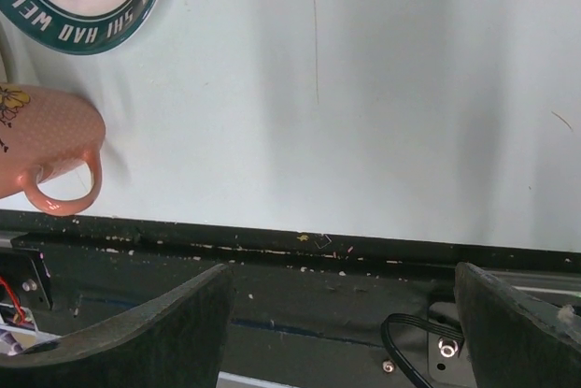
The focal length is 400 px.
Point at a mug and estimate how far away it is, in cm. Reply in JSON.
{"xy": [23, 130], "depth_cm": 26.6}
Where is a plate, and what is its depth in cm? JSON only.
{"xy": [78, 27], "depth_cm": 29.3}
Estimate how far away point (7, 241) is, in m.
0.436
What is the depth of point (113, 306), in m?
0.409
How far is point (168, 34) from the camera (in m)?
0.286
